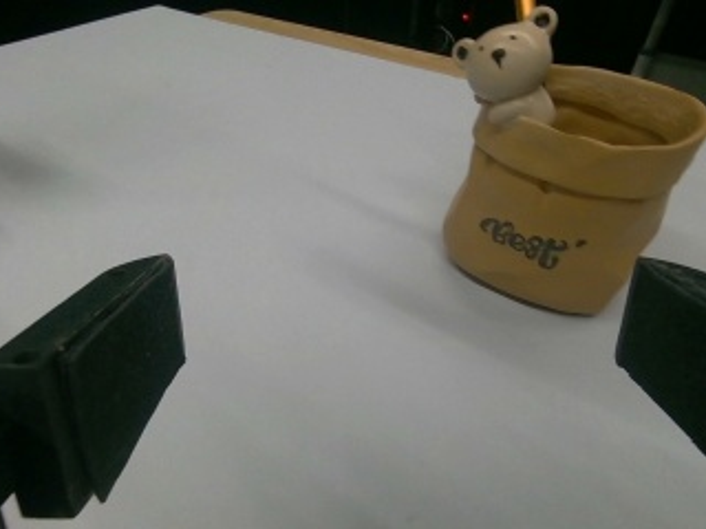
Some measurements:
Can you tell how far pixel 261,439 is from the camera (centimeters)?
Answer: 15.9
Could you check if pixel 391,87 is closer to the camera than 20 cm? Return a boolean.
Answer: false
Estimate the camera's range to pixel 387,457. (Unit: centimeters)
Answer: 15.3
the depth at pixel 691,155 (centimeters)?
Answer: 15.1
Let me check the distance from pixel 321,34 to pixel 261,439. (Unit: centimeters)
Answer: 51.8
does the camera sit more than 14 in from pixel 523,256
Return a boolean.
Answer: false
